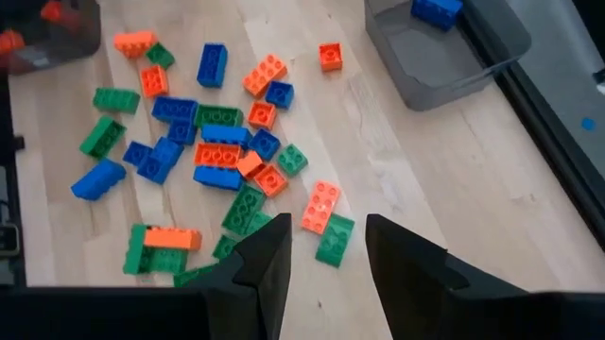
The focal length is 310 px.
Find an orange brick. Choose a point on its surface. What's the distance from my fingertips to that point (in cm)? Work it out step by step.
Where the fingertips would meet: pixel (334, 223), depth ≈ 10.9 cm
Orange brick: pixel (326, 192), depth ≈ 39.5 cm
Ahead = object depth − fingertip depth = 39.5 − 10.9 = 28.6 cm
Right of the fingertips ≈ 1.8 cm
Down from the fingertips ≈ 0.8 cm
Distance = √(ahead² + right² + down²) = √(28.6² + 1.8² + 0.8²) = 28.7 cm
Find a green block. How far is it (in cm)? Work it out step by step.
Location: (99, 142)
Edges: (90, 155), (114, 121)
Apparent span = √((114 − 90)² + (155 − 121)²) = 42 px
Actual span ≈ 6.0 cm
Distance = focal length × actual span ÷ apparent span = 310 × 6.0 ÷ 42 = 44.3 cm
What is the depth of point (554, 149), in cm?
37.5
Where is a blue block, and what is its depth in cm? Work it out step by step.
Location: (213, 61)
Edges: (200, 62), (225, 67)
Apparent span = √((225 − 200)² + (67 − 62)²) = 25 px
Actual span ≈ 3.9 cm
Distance = focal length × actual span ÷ apparent span = 310 × 3.9 ÷ 25 = 48.4 cm
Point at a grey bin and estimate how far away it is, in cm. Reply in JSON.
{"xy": [440, 71], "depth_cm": 43.8}
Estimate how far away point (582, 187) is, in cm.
36.2
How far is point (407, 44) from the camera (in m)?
0.456
